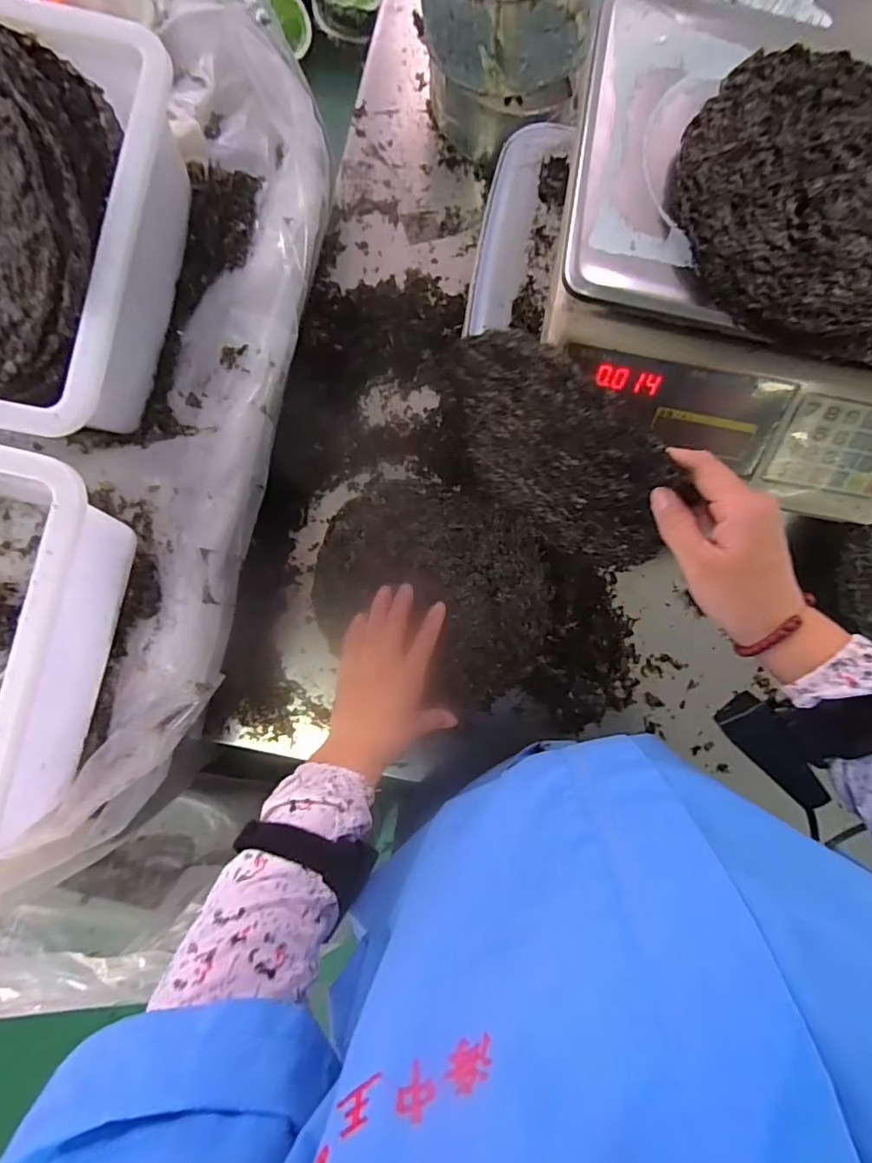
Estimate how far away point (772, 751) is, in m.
0.32
